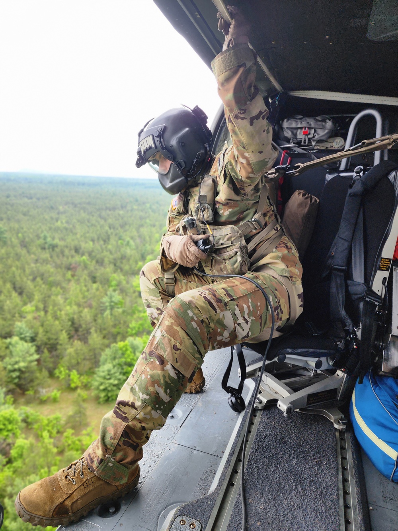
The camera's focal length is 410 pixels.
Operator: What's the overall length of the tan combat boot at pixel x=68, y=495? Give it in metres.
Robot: 0.34
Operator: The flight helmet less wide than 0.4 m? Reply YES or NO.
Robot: YES
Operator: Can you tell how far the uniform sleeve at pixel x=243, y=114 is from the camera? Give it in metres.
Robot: 1.12
